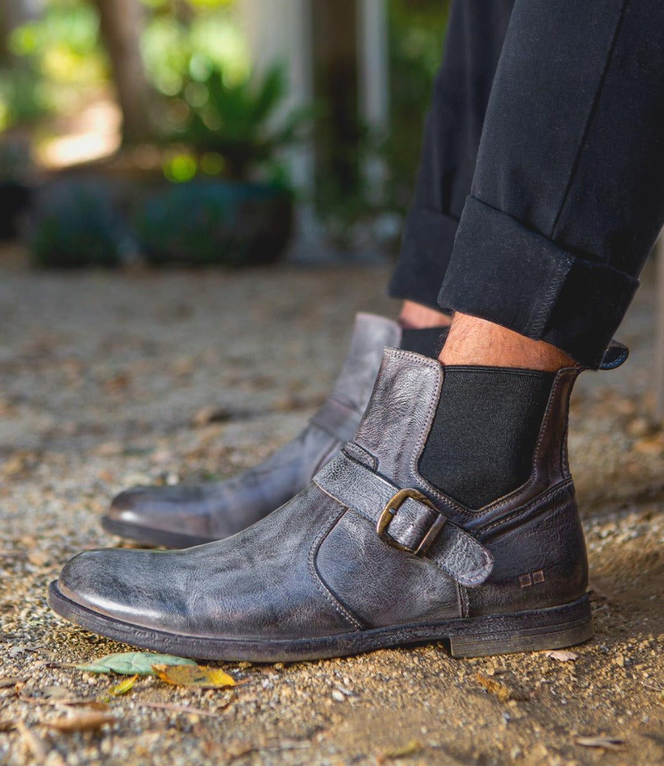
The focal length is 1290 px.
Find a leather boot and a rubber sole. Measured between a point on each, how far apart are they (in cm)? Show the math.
Leather boot: pixel (363, 555), depth ≈ 72.5 cm
Rubber sole: pixel (358, 642), depth ≈ 73.0 cm
Gap across the image ≈ 5.0 cm
Depth gap = 73.0 - 72.5 = 0.5 cm
Straight-line distance = √(gap across the image² + depth gap²) = √(5.0² + 0.5²) = 5.0 cm
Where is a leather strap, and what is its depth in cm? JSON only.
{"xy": [407, 521], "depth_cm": 71.1}
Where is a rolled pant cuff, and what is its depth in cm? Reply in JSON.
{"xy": [534, 284], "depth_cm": 68.4}
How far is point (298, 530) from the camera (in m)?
0.74
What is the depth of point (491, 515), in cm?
72.6
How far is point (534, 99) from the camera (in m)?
0.69
